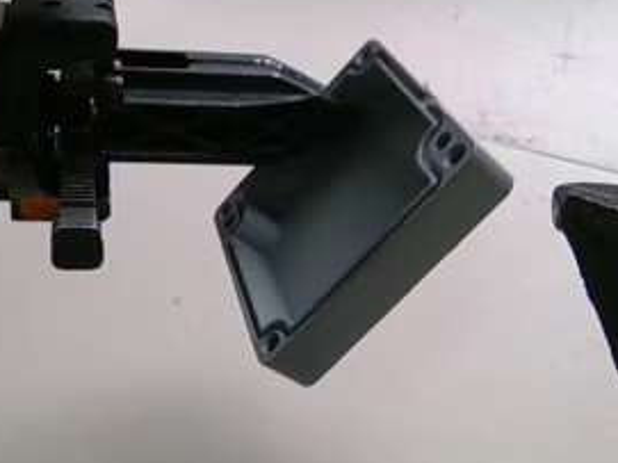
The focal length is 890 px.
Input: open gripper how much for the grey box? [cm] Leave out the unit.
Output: 6.7
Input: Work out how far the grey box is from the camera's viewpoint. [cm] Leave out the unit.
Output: 21.2
